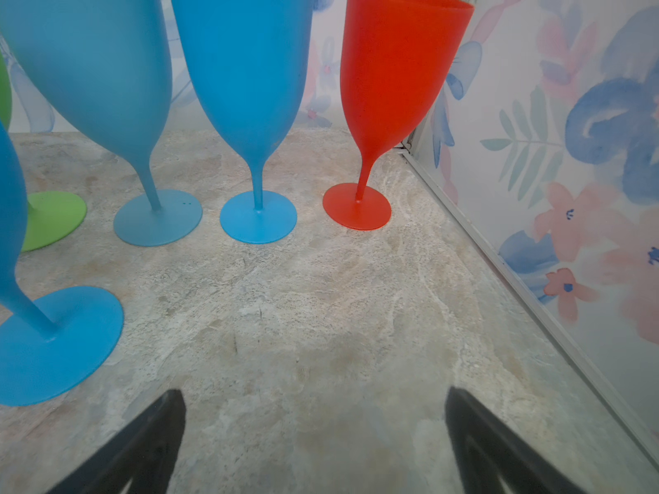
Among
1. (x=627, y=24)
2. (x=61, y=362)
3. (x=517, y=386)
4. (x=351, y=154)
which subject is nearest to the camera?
(x=61, y=362)

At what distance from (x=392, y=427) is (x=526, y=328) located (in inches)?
5.53

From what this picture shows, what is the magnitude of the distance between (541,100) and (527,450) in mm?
297

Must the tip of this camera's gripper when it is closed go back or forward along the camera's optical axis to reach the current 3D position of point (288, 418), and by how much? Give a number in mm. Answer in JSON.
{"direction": "forward", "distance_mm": 68}

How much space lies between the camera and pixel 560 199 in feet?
0.937

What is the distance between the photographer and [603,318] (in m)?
0.262

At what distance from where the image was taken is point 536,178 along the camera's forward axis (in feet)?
1.000

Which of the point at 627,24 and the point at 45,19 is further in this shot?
the point at 627,24

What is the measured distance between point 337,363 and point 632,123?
0.949ft

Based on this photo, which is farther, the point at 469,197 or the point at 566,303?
the point at 469,197

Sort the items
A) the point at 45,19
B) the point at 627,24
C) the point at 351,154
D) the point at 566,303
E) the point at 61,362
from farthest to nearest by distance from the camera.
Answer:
the point at 351,154
the point at 566,303
the point at 627,24
the point at 61,362
the point at 45,19

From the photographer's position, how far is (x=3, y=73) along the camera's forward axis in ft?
0.539

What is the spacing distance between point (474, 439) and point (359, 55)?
203mm

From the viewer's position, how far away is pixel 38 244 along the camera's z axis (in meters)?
0.211

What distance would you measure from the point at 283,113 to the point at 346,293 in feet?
0.440

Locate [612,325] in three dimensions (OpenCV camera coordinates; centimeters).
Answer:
(24.7, 6.4, 25.6)

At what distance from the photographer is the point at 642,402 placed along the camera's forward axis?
0.795 feet

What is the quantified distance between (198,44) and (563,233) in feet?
1.129

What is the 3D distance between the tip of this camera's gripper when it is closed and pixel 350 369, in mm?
98

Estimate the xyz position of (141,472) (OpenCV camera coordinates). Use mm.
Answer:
(-55, 62, 78)

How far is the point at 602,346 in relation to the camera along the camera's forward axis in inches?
10.44

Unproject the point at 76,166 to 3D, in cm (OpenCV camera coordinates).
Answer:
(-27.3, -8.2, 28.4)

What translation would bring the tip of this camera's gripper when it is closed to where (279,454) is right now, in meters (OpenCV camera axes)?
(-0.022, 0.056, 0.056)

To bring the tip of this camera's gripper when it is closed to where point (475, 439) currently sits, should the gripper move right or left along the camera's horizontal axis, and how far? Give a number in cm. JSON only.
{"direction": "right", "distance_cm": 4.3}

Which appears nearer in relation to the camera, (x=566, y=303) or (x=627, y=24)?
(x=627, y=24)

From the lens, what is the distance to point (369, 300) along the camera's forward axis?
226 mm

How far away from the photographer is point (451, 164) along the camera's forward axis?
1.372ft
